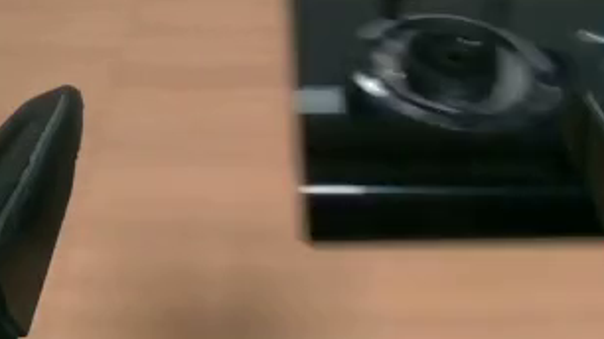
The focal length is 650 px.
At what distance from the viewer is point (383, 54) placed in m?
0.699

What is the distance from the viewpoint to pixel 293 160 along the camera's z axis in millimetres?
590

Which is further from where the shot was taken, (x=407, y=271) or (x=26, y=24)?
(x=26, y=24)

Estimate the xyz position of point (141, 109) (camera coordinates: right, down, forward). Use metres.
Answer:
(-0.162, -0.060, 0.633)

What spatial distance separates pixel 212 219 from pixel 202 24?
301 mm

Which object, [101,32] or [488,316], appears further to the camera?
[101,32]

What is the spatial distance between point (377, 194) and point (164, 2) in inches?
15.38

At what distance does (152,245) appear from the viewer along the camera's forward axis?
517 mm

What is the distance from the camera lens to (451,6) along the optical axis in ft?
2.587

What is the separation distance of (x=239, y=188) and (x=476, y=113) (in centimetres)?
25.3

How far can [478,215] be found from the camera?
55.8 cm

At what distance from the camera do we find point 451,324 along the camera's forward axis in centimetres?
48.8

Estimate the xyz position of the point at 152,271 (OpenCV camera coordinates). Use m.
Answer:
(-0.117, 0.078, 0.499)

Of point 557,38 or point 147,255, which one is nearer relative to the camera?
point 147,255

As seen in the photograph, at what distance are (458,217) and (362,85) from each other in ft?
0.611

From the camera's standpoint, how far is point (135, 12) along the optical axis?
0.757 meters

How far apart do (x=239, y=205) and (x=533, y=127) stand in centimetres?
30.4

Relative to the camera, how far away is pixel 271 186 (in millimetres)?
568

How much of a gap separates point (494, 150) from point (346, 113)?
146mm

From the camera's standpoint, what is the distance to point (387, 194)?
0.567m

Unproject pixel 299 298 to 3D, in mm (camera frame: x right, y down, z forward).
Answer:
(-4, 97, 492)
